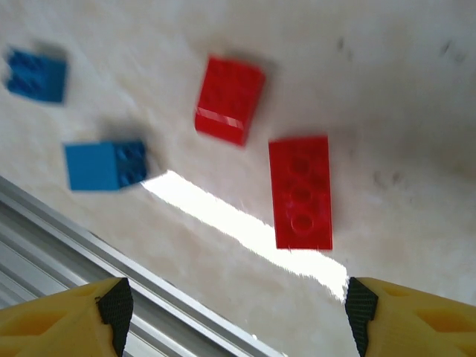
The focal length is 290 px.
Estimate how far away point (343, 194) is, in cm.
17.7
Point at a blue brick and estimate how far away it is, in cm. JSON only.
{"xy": [105, 165], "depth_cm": 18.1}
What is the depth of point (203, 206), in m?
0.203
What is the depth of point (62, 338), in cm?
5.9
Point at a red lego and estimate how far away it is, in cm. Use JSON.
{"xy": [298, 159], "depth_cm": 16.0}
